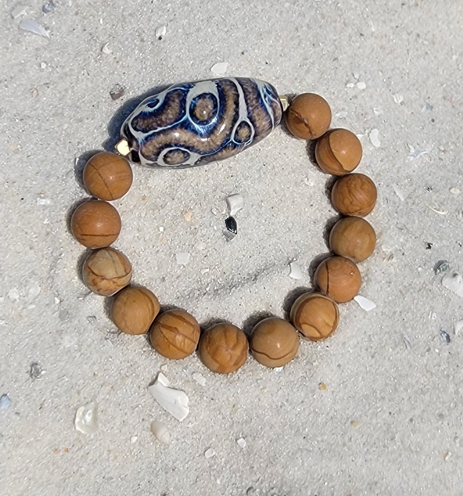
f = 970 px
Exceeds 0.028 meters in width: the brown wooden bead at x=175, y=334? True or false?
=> false
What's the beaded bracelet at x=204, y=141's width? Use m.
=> about 0.071 meters
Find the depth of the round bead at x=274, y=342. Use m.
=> about 0.236 meters
